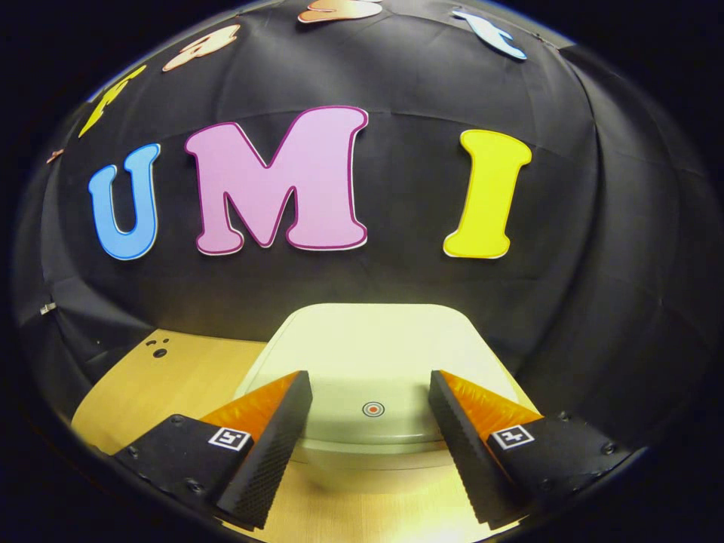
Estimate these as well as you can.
the lid seen at (x=375, y=354) range from camera: 20.1 cm.
the spot at (x=524, y=224) range from camera: 43.1 cm.
the spot at (x=302, y=193) range from camera: 39.5 cm.
the spot at (x=246, y=328) range from camera: 56.2 cm.
